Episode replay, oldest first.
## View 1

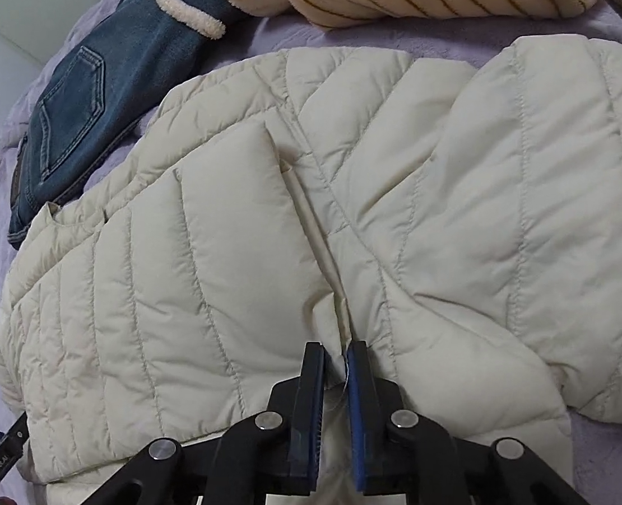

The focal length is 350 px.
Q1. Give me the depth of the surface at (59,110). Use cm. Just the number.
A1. 30.8

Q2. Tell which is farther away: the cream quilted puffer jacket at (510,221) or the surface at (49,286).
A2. surface at (49,286)

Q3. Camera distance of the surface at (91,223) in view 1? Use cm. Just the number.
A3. 22.2

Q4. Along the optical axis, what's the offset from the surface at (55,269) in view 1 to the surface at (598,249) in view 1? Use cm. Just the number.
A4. -13.9

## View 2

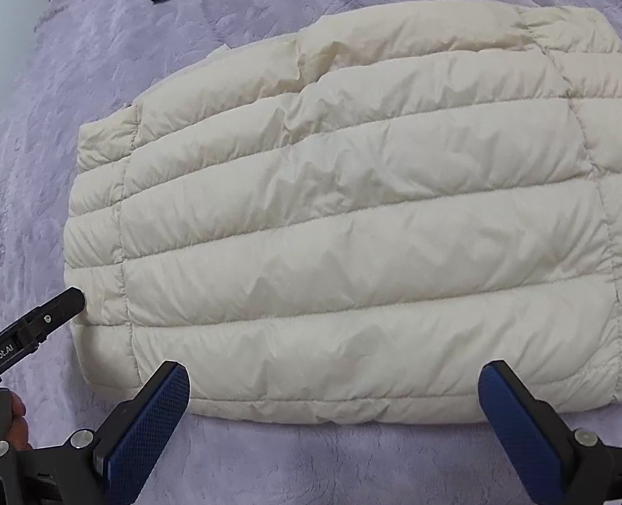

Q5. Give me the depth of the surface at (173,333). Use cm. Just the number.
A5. 19.8

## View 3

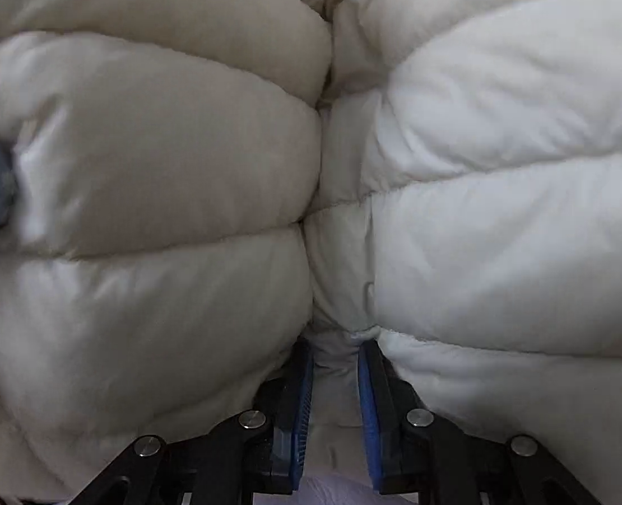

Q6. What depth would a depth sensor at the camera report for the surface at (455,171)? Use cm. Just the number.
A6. 8.2

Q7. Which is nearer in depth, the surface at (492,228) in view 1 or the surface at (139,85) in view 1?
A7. surface at (492,228) in view 1

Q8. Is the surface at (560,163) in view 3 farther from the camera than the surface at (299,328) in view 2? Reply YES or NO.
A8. NO

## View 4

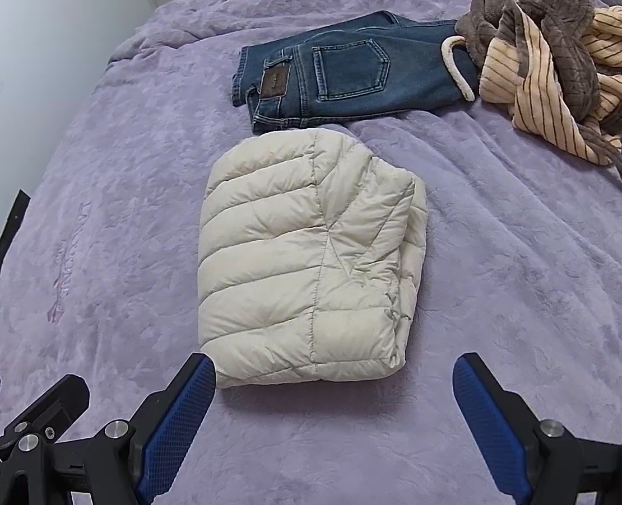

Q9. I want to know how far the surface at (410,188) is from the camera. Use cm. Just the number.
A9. 33.9

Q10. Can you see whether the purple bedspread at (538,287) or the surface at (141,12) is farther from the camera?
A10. surface at (141,12)

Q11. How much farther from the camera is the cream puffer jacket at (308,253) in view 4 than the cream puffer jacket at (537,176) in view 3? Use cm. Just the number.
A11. 27.1

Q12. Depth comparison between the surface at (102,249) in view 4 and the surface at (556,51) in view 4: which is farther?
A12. surface at (102,249) in view 4

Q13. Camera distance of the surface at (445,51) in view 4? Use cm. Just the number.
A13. 46.6

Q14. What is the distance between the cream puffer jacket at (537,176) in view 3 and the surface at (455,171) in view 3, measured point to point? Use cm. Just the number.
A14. 2.2

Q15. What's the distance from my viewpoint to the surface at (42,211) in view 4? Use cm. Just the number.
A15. 55.9

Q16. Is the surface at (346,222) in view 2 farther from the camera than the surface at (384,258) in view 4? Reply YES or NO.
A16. NO

